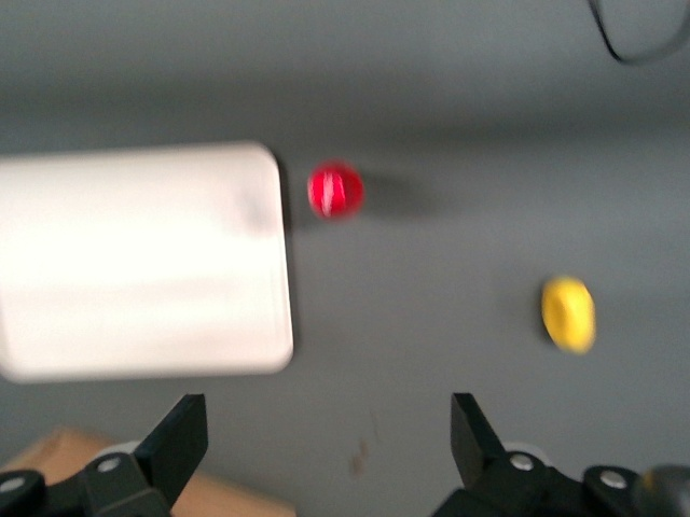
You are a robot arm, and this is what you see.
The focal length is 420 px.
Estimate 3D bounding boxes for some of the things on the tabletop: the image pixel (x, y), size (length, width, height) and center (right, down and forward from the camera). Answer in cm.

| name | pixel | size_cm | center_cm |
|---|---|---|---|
| red ball | [334, 190] | [4.2, 4.2, 17.8] | [-0.5, -6.6, 39.6] |
| yellow plastic object | [567, 306] | [10.3, 5.3, 4.5] | [26.3, 7.2, 48.3] |

